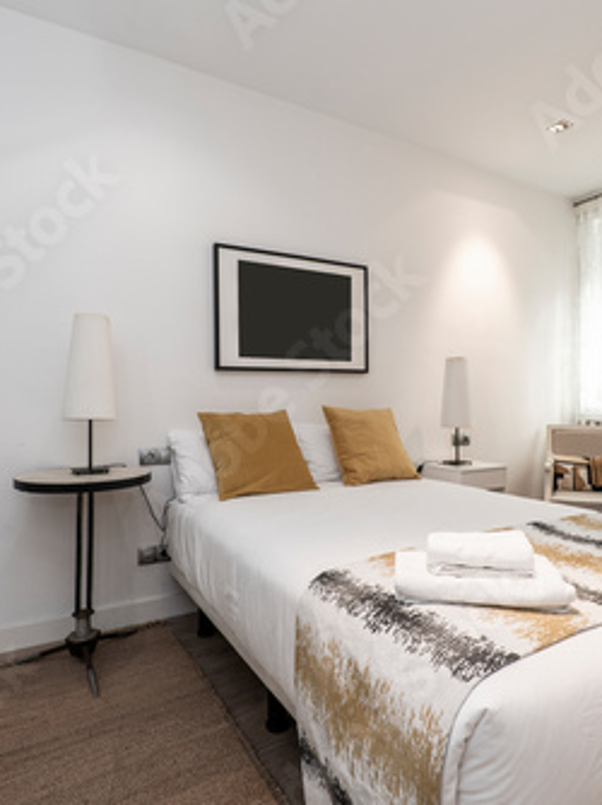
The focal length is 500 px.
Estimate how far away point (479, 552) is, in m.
1.24
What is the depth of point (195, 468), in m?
2.57
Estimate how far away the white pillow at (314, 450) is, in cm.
295.1
